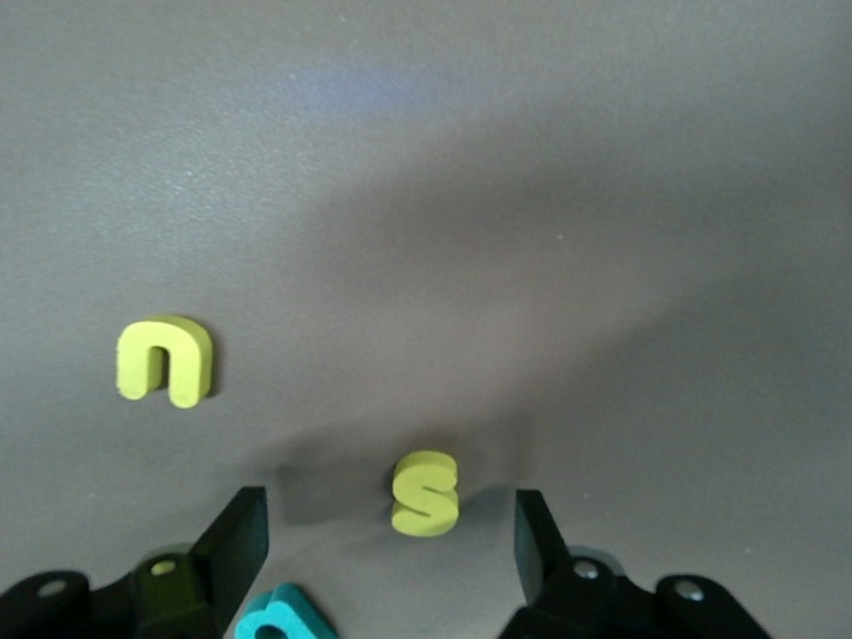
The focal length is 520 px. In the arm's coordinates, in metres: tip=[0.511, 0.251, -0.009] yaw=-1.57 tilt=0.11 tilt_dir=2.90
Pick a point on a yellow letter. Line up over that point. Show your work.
Yellow letter: at (173, 333)
Going straight down, the gripper lands at: (395, 509)
Offset right in the picture ≈ -0.058 m
Offset up in the picture ≈ 0.061 m
Picture right, in the arm's axes = (cos(yaw), sin(yaw)) = (cos(-1.57), sin(-1.57)) = (0.001, -1.000)
Picture up, in the arm's axes = (-sin(yaw), cos(yaw)) = (1.000, 0.001)
Move = offset right * picture right + offset up * picture up = -0.058 * (0.001, -1.000) + 0.061 * (1.000, 0.001) = (0.061, 0.058) m
Target = tip + move = (0.511, 0.251) + (0.061, 0.058) = (0.572, 0.309) m
Length of the move = sqrt(0.061^2 + 0.058^2) = 0.084 m
Lined up already (within 0.02 m)? 0.084 >= 0.02, so no
